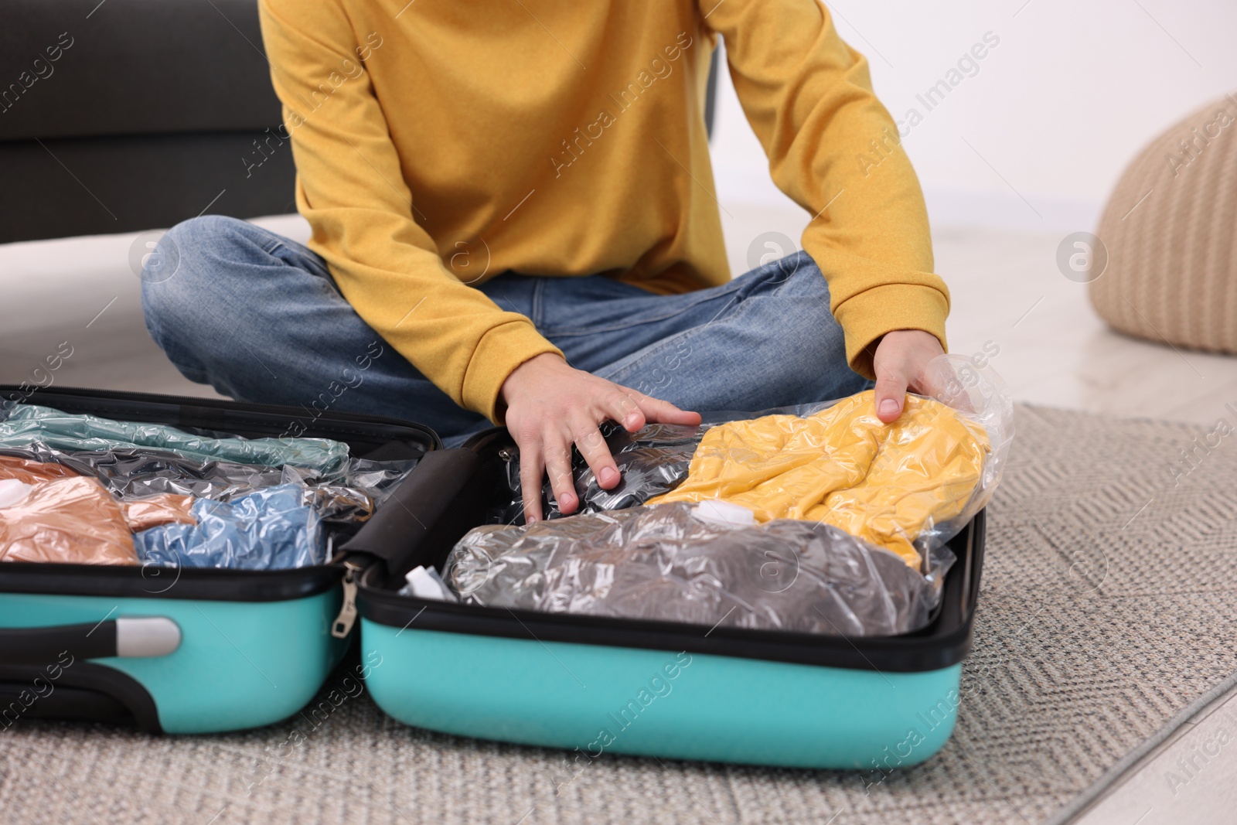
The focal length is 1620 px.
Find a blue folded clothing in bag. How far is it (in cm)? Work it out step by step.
Pixel: (240, 533)
Opposite edges: (134, 546), (319, 526)
Span in pixels = √((319 − 134)² + (546 − 526)²) = 186 px
True span ≈ 14.1 cm
Distance from the camera = focal length × true span ÷ span in pixels = 1620 × 14.1 ÷ 186 = 122.8 cm
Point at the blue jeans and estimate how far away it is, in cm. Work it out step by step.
Pixel: (593, 319)
Opposite edges: (148, 315), (870, 383)
Span in pixels = √((870 − 148)² + (383 − 315)²) = 725 px
True span ≈ 70.1 cm
Distance from the camera = focal length × true span ÷ span in pixels = 1620 × 70.1 ÷ 725 = 156.6 cm
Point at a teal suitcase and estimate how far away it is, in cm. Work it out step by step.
Pixel: (645, 659)
Opposite edges: (358, 605), (956, 714)
Span in pixels = √((956 − 358)² + (714 − 605)²) = 608 px
True span ≈ 41.9 cm
Distance from the camera = focal length × true span ÷ span in pixels = 1620 × 41.9 ÷ 608 = 111.6 cm
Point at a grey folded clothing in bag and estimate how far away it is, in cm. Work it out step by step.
Pixel: (699, 571)
Opposite edges: (451, 557), (937, 587)
Span in pixels = √((937 − 451)² + (587 − 557)²) = 487 px
True span ≈ 34.5 cm
Distance from the camera = focal length × true span ÷ span in pixels = 1620 × 34.5 ÷ 487 = 114.8 cm
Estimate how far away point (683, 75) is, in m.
1.67
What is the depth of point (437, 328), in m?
1.46
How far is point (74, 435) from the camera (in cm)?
138.1
